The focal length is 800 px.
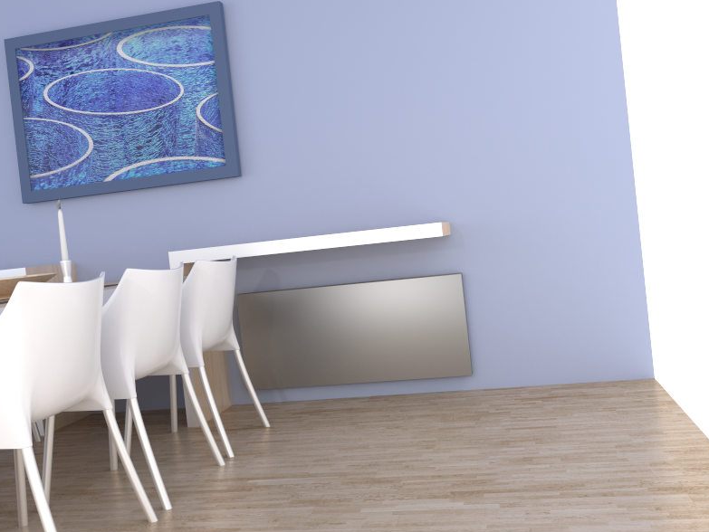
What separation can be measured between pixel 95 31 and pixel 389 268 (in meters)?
2.01

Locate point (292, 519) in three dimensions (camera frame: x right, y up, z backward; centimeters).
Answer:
(-19, -75, -239)

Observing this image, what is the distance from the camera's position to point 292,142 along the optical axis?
162 inches

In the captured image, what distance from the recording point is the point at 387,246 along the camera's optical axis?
405 centimetres

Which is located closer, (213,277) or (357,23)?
(213,277)

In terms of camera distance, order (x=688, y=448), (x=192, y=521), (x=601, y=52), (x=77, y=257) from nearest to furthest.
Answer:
(x=192, y=521) → (x=688, y=448) → (x=601, y=52) → (x=77, y=257)

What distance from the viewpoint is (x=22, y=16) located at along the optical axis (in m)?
4.38

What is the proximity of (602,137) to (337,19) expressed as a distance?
143 cm

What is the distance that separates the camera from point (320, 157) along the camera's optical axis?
4096 mm

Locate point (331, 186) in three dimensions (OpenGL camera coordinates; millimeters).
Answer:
(-116, 405, -4091)

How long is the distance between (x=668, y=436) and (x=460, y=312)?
1277mm

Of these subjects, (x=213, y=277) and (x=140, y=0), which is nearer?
(x=213, y=277)

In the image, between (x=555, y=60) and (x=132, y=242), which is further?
(x=132, y=242)

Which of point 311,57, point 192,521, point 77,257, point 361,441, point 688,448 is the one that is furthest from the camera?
point 77,257

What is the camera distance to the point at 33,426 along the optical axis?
384cm

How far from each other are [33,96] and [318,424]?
7.83ft

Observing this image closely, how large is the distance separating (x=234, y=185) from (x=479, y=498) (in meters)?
2.33

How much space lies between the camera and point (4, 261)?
4481mm

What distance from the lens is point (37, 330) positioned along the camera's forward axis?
82.6 inches

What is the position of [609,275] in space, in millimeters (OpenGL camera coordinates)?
(1217, -45, -3851)

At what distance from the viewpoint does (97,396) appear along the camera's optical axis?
2455mm

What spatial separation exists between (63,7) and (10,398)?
2948 mm

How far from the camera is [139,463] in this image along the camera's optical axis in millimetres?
3231
